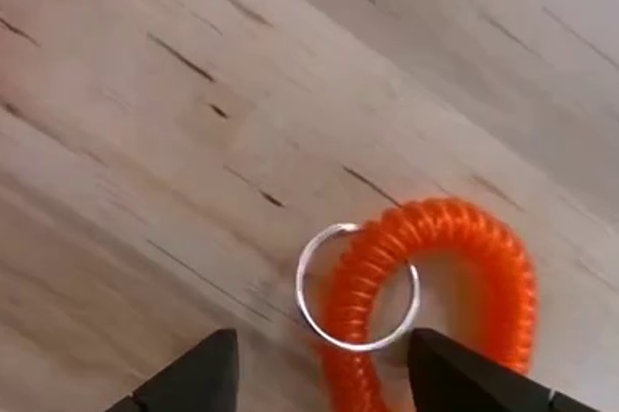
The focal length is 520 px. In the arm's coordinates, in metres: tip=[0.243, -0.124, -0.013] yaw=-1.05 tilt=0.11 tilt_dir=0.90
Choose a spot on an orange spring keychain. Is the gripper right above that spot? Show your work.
Orange spring keychain: at (438, 225)
Going straight down, the gripper lands at: (331, 350)
Gap right in the picture ≈ 0.020 m
Gap up in the picture ≈ 0.028 m
Picture right, in the arm's axes = (cos(yaw), sin(yaw)) = (cos(-1.05), sin(-1.05)) = (0.498, -0.867)
Picture up, in the arm's axes = (-sin(yaw), cos(yaw)) = (0.867, 0.498)
Move = gap right × picture right + gap up × picture up = 0.020 × (0.498, -0.867) + 0.028 × (0.867, 0.498) = (0.034, -0.003) m
New position = tip + move = (0.243, -0.124) + (0.034, -0.003) = (0.277, -0.127) m
Distance to move = √(0.034² + (-0.003)²) = 0.034 m
Lined up (within 0.02 m)? 0.034 ≥ 0.02, so no
